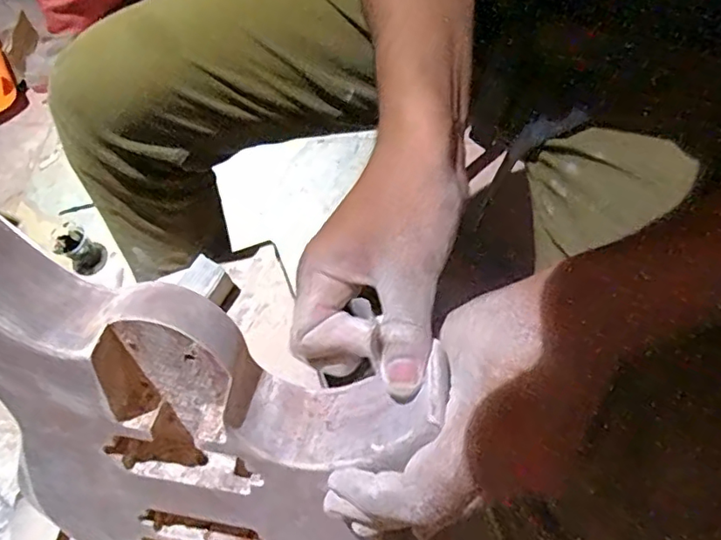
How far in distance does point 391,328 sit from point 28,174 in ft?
3.799

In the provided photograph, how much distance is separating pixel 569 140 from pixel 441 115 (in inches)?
7.54

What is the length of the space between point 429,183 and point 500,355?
3.24 inches

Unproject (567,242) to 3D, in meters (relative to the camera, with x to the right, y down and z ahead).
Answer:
(0.132, -0.020, 0.378)

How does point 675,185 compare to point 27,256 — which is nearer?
point 27,256

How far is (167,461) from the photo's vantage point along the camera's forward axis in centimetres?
30.5

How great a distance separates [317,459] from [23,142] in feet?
3.853

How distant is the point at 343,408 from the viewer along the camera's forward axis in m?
0.283

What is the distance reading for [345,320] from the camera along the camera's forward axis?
0.266 metres

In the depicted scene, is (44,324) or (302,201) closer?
(44,324)

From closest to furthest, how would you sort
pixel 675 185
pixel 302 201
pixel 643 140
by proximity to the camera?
1. pixel 675 185
2. pixel 643 140
3. pixel 302 201

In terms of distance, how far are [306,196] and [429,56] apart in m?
0.779

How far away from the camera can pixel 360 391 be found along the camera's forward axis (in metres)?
0.283

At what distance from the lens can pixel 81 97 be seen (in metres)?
0.396

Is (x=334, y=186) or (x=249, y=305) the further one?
(x=334, y=186)

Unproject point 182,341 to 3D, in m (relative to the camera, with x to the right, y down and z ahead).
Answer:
(-0.079, 0.031, 0.243)

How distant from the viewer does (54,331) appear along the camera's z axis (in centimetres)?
23.6

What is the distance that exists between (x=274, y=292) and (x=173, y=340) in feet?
1.037

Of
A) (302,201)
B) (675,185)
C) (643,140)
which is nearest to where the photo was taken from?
(675,185)

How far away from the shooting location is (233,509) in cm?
31.3

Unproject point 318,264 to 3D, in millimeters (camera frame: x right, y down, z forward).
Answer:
(-21, -3, 271)

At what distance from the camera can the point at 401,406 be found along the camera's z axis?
0.253 meters

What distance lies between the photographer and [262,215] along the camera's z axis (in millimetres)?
1054
